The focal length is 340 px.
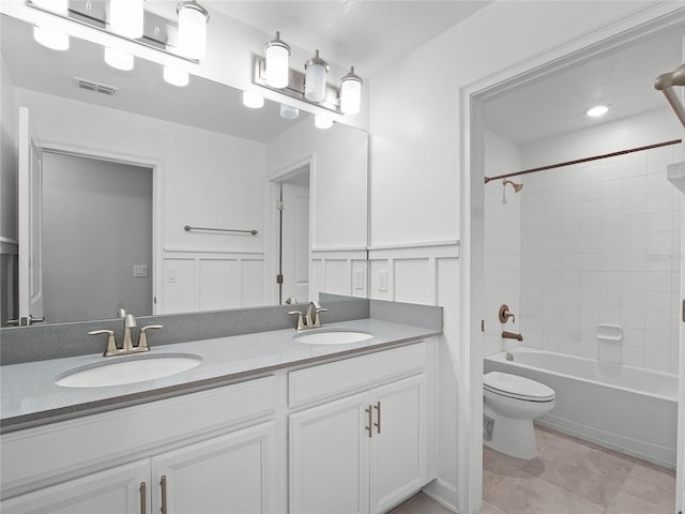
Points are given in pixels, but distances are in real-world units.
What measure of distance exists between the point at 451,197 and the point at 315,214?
0.78m

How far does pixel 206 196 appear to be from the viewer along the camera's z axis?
1607 mm

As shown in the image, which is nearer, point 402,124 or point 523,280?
point 402,124

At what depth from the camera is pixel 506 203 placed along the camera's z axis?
3.18 meters

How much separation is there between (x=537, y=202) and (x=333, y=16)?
8.25 ft

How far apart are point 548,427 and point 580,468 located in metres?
0.52

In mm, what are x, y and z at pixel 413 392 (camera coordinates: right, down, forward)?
(341, 648, 1645)

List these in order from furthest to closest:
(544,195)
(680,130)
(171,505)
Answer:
(544,195) > (680,130) > (171,505)

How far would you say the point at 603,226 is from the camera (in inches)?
111

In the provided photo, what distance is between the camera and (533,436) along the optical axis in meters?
2.19

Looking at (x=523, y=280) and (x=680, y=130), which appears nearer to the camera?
(x=680, y=130)

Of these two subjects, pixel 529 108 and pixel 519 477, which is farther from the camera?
pixel 529 108

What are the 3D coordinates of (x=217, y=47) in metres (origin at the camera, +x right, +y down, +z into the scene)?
(-0.58, -0.98, 1.60)

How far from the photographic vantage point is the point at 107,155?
1.33m

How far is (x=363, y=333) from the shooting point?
1.78 meters

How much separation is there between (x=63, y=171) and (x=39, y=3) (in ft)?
1.92

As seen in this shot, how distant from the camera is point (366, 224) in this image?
2.15 meters

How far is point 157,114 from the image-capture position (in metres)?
1.46

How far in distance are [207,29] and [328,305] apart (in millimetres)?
1493

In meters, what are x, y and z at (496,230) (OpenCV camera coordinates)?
(1.37, -0.23, 3.07)

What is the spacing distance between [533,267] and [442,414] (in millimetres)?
2070

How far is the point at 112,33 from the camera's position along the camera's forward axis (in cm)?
132

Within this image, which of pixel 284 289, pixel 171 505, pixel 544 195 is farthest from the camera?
pixel 544 195
